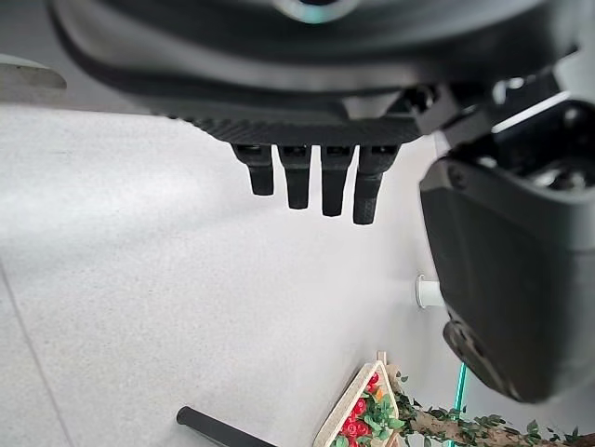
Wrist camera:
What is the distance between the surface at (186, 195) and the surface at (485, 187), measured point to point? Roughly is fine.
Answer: about 26 in
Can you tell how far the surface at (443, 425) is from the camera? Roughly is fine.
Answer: about 42 in
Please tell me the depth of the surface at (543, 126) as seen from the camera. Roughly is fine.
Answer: about 2 in
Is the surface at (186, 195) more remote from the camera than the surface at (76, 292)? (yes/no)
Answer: yes
